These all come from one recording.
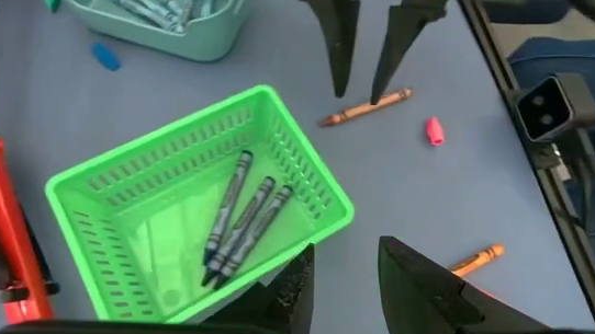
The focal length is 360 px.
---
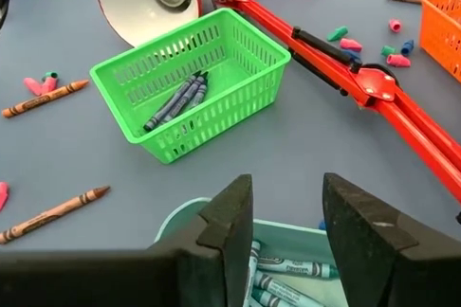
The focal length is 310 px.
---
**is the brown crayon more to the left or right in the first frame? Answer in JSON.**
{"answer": "right"}

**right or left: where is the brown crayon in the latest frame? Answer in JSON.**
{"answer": "left"}

